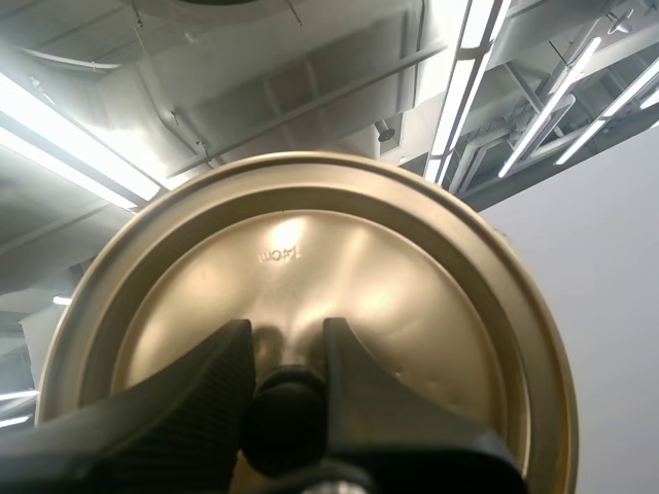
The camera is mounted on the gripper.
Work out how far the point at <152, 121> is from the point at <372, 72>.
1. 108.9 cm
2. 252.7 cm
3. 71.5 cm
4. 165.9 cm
1
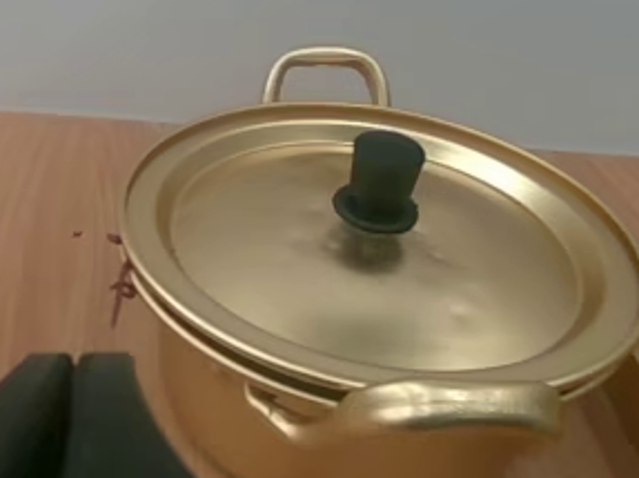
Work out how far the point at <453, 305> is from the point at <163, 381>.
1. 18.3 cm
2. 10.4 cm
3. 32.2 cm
2
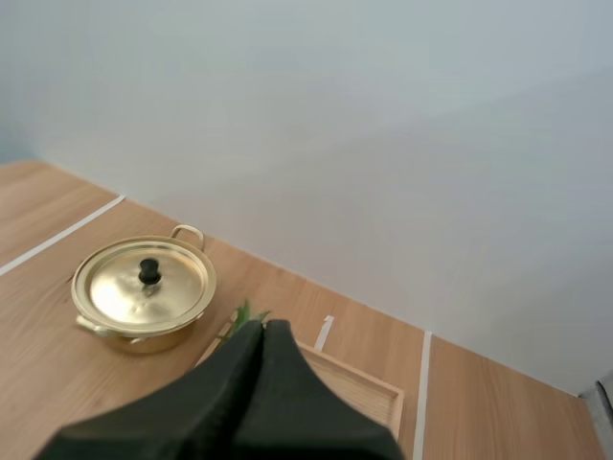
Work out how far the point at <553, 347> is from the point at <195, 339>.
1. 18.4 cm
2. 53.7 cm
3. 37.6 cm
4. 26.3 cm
2
